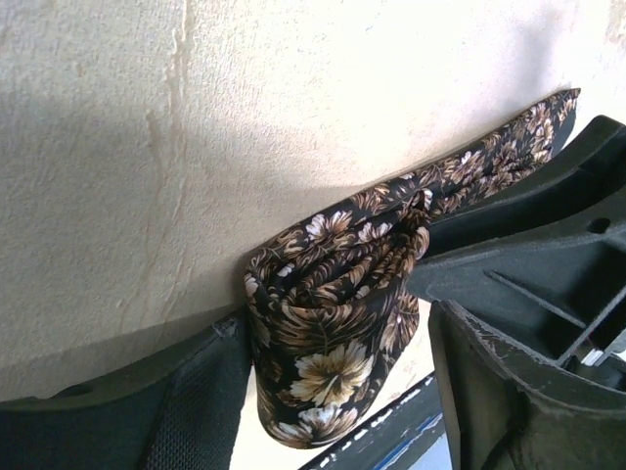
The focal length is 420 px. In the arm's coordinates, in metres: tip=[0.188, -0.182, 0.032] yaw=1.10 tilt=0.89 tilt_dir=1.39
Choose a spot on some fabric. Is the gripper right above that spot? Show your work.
Fabric: pixel (334, 307)
Where the gripper would land: (351, 310)
Gap right in the picture ≈ -0.016 m
Gap up in the picture ≈ 0.018 m
Picture right, in the arm's axes = (cos(yaw), sin(yaw)) = (cos(1.10), sin(1.10)) = (0.454, 0.891)
Picture up, in the arm's axes = (-sin(yaw), cos(yaw)) = (-0.891, 0.454)
Move = gap right × picture right + gap up × picture up = -0.016 × (0.454, 0.891) + 0.018 × (-0.891, 0.454) = (-0.023, -0.006) m
Goal = tip + move = (0.188, -0.182) + (-0.023, -0.006) = (0.165, -0.188) m
Distance to move = √((-0.023)² + (-0.006)²) = 0.024 m
Lined up (within 0.02 m)? 0.024 ≥ 0.02, so no
